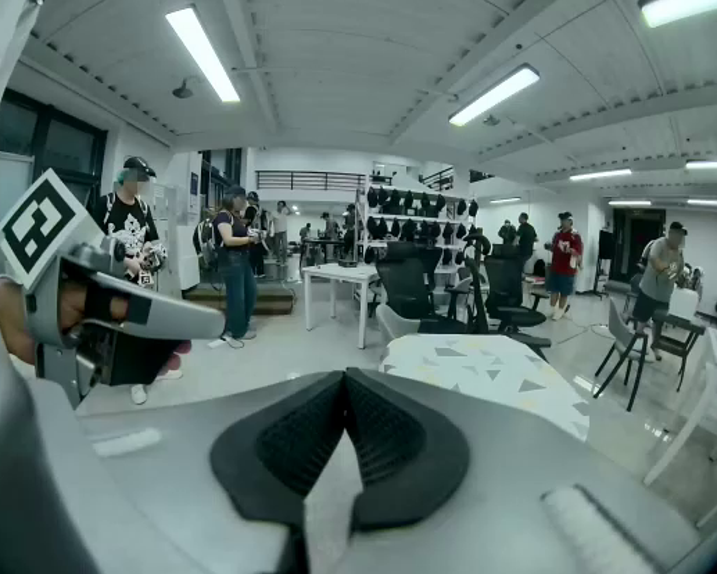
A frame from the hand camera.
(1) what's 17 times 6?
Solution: 17 times 6 is 102.
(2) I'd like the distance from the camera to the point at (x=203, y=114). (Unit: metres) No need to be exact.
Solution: 1.9
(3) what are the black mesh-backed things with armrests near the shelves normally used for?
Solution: sitting at a desk
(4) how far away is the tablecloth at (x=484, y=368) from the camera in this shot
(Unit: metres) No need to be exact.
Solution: 0.7
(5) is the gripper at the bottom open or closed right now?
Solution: It looks closed, with the tips of the two black fingers meeting.
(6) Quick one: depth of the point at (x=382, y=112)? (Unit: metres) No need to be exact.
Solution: 2.3
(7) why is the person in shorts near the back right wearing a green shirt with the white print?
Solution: The shirt with the white print is red, not green.
